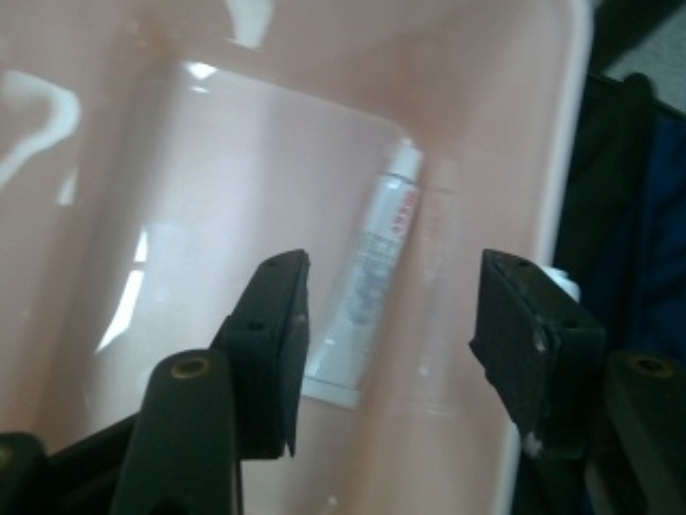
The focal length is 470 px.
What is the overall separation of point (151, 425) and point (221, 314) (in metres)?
0.168

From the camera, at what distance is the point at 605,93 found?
12.93 inches

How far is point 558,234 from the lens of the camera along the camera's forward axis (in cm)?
31.3

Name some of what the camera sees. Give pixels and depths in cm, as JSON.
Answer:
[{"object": "tube", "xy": [371, 282], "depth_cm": 22.0}]

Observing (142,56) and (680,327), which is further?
(680,327)

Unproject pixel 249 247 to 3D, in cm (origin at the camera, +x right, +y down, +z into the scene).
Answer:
(-4.5, -0.5, 22.6)

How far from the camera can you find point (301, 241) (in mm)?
231

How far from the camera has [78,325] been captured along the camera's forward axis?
208 millimetres

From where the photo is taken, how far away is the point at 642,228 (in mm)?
303

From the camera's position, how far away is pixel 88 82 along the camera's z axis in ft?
0.640

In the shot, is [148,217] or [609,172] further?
[609,172]

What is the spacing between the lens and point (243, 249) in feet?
0.740

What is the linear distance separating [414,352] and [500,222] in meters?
0.097

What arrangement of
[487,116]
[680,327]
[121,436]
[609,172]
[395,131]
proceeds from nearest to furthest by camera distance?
[121,436]
[487,116]
[395,131]
[680,327]
[609,172]

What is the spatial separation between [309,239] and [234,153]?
5.5 cm

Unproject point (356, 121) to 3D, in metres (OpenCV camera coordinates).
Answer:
(0.007, -0.070, 0.241)

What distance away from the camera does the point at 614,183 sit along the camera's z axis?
0.311m

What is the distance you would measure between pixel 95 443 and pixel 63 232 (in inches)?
6.62
